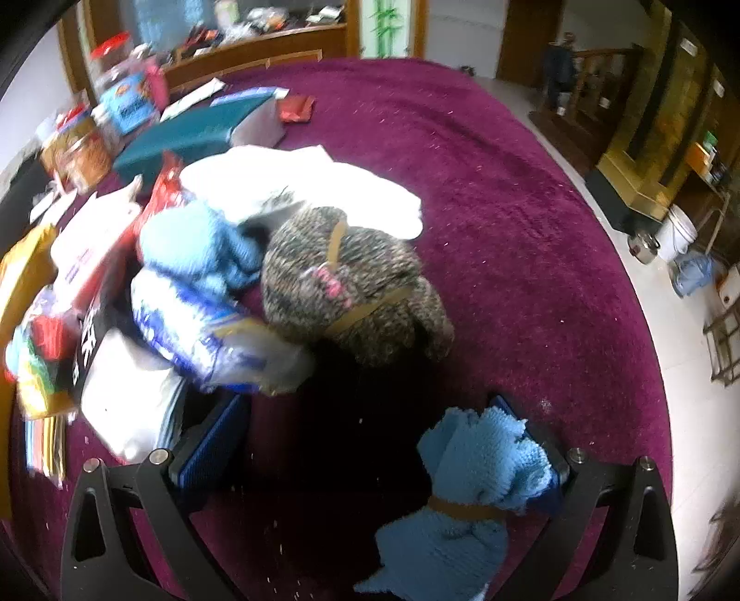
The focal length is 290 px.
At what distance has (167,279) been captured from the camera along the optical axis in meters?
0.096

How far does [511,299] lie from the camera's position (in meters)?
0.135

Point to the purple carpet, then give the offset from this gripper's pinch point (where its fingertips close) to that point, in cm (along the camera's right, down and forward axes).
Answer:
(508, 208), offset (9.6, -10.7, 4.2)

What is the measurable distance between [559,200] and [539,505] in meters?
0.215

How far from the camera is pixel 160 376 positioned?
8.0 centimetres

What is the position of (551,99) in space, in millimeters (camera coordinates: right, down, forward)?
(1912, -2215, 1878)

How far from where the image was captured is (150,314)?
88 mm

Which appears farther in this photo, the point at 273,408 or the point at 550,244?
the point at 550,244

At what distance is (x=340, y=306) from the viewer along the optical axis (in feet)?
0.299

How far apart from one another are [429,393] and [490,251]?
9.0cm

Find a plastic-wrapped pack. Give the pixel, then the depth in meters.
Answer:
(203,333), 0.089 meters

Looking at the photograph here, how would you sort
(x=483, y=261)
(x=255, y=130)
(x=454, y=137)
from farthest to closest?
(x=454, y=137) → (x=255, y=130) → (x=483, y=261)

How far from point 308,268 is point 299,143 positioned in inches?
7.44

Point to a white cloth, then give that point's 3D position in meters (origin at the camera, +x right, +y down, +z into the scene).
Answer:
[314,184], at (-0.025, -0.057, 0.119)

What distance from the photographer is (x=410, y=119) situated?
24.4 cm

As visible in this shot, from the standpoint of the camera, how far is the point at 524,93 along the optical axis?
2620mm

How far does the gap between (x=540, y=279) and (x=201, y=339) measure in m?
0.168

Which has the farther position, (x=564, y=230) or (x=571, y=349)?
(x=564, y=230)

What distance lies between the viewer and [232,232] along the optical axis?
115mm

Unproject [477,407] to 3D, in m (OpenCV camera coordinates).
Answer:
(0.045, 0.041, 0.108)
